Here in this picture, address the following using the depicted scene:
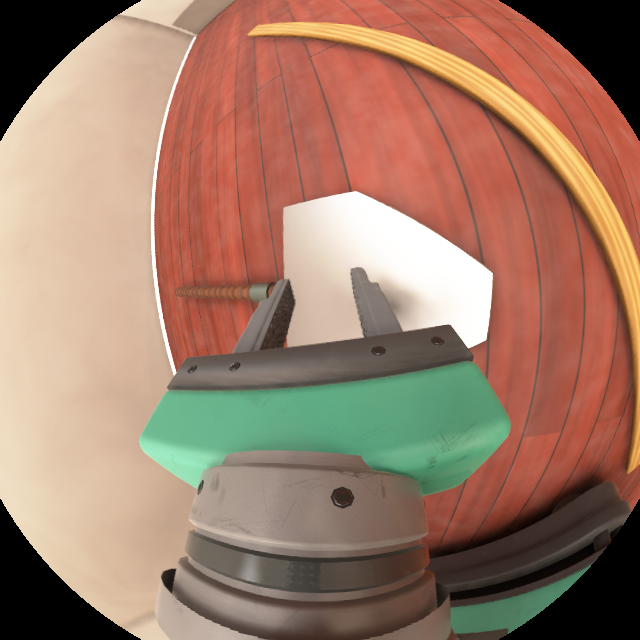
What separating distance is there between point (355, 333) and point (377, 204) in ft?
0.436

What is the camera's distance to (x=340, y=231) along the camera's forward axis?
21.5cm

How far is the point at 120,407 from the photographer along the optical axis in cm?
42.6

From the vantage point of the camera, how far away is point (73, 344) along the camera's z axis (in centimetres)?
32.5

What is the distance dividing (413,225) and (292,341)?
0.195 m

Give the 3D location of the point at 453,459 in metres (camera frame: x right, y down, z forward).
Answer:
(0.030, 0.031, 0.036)

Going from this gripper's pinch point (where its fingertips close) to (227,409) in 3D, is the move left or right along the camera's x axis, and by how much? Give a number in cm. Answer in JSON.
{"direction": "left", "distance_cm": 2.8}

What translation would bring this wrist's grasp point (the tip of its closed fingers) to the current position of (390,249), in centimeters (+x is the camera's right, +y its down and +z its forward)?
(6.4, -3.7, 0.8)

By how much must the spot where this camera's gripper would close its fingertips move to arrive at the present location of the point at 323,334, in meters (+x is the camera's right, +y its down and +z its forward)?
(0.002, 0.045, 0.068)

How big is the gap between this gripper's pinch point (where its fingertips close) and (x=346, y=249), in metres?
0.059

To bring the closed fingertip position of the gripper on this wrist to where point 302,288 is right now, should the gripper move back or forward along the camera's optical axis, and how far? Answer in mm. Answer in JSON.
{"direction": "forward", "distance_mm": 72}

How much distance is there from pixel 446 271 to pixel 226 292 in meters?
0.292

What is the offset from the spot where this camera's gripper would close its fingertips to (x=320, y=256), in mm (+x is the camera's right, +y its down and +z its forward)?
(-1, -41, 50)

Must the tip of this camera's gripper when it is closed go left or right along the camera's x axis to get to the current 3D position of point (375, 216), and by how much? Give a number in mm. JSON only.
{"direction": "right", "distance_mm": 52}

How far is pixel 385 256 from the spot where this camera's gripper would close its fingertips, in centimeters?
6.9

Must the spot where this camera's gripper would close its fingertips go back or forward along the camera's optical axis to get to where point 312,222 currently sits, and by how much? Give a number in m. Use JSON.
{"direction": "forward", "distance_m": 0.047}

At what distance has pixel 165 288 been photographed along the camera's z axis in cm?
51.2

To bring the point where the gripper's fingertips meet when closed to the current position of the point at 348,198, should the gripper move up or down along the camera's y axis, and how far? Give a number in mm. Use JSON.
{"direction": "up", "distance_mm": 96}

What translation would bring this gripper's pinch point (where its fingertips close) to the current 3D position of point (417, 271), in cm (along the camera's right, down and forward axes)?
(8.6, -1.5, -0.2)

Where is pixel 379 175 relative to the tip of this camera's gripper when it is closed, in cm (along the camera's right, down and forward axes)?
(6.1, -12.3, 0.7)
